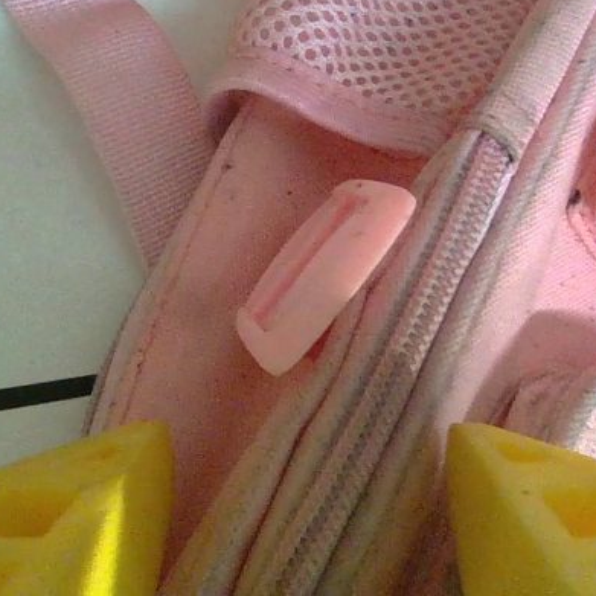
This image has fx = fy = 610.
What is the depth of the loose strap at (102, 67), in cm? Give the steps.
Real size ≈ 2.5 cm
Endpoints: (65, 88), (164, 34)
Size in the image = sqrt((164 - 65)^2 + (88 - 34)^2) = 113 px
Depth = focal length * real size / size in the image = 610 * 2.5 / 113 = 13.5 cm
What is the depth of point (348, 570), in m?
0.080
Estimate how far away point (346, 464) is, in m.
0.081
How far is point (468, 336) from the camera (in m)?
0.089
